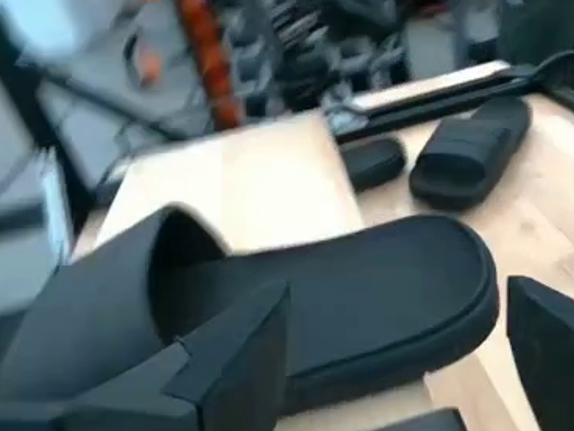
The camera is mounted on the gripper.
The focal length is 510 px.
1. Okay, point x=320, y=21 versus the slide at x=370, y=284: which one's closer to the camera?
The slide at x=370, y=284 is the nearer one.
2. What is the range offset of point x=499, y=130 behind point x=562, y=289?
My estimate is 165 mm.
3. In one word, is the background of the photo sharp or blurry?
Blurry
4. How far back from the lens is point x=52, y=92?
Estimated at 724 mm.
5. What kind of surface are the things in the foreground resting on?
They are on a light-coloured wooden tabletop.
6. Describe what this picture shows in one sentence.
A black slide sandal lies close to the camera between dark gripper fingers, with more black sandals on the light wooden table behind it and a blurry, cluttered background.
